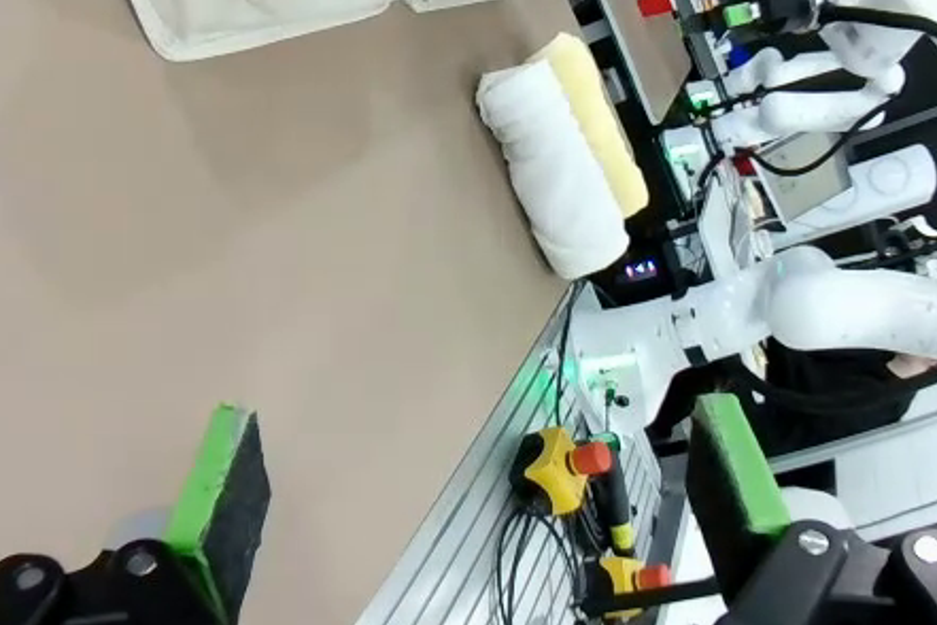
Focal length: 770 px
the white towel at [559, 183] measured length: 20.7cm
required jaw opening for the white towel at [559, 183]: 8.1cm
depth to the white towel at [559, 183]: 71.3cm
